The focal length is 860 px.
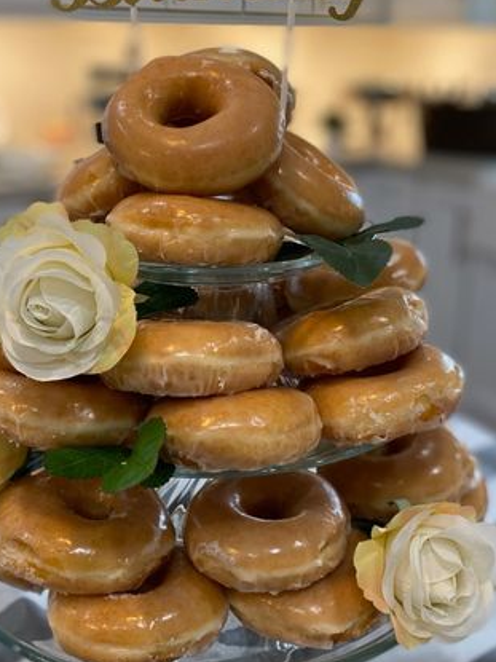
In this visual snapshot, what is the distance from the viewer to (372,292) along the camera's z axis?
59cm

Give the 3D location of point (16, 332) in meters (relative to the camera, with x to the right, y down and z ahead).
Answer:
(-0.13, 0.00, 0.48)

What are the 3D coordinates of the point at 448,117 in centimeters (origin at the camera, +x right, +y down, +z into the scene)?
(57, -60, 240)

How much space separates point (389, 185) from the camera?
2.47 m

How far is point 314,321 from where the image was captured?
564 millimetres

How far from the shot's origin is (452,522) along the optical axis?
55 centimetres

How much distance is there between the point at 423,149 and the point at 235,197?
2.06 metres

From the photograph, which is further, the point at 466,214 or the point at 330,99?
the point at 330,99

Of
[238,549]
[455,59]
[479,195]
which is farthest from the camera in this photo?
[455,59]

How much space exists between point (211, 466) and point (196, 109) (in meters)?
0.24

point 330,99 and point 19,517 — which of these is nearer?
point 19,517

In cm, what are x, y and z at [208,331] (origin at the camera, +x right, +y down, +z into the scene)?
(-2, 0, 51)

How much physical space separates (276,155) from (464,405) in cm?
196

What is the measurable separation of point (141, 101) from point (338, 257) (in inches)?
6.5

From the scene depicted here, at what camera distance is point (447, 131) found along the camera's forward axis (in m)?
2.43

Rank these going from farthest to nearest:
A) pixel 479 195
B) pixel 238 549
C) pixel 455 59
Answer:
pixel 455 59 → pixel 479 195 → pixel 238 549

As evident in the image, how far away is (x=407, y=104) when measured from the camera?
2820 millimetres

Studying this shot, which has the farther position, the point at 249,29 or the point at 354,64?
the point at 354,64

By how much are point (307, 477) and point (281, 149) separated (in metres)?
0.24

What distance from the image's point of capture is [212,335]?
51cm

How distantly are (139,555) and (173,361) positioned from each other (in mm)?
135

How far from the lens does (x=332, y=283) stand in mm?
623

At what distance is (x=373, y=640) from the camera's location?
584mm
